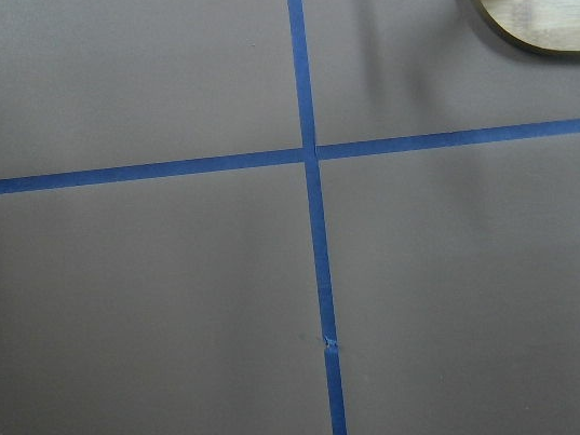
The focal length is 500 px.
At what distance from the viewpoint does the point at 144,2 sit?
0.339 meters

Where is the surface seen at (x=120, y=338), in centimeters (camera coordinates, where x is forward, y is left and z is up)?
(34.9, 11.8, -8.5)

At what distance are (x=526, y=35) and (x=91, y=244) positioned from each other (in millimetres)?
331

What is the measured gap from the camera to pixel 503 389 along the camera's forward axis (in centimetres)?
36.3

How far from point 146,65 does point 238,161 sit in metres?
0.092

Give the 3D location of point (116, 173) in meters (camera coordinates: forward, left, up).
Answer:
(0.344, 0.121, 0.031)

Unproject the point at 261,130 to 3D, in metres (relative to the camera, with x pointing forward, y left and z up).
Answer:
(0.347, 0.020, 0.061)

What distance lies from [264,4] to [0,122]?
20.0cm

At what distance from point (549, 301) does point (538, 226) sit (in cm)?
5.4

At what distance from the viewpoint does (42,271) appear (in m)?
0.345

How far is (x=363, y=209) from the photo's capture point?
352 mm

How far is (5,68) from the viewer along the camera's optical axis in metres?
0.337

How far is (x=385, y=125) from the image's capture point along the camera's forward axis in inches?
13.78

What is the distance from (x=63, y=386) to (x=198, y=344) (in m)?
0.099

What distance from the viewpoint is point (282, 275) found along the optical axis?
352mm

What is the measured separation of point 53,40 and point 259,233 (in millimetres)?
195

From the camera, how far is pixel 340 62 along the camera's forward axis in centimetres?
34.7

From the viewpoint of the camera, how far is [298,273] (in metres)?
0.353
